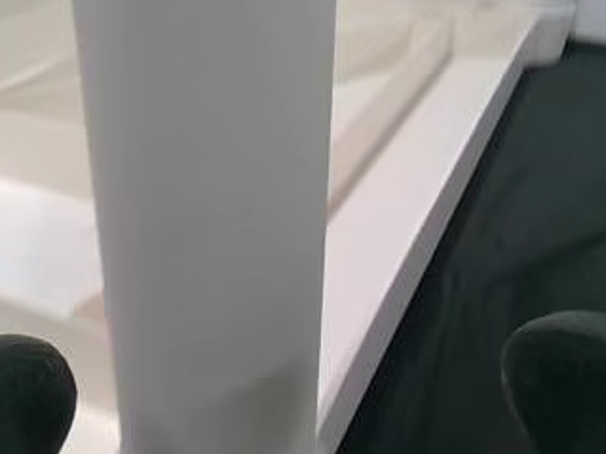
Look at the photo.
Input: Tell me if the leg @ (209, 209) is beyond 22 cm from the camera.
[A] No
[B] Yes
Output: A
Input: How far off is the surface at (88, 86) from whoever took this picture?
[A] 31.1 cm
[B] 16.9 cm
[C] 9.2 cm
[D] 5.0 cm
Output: C
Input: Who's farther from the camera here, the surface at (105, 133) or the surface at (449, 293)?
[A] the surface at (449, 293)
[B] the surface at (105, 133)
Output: A
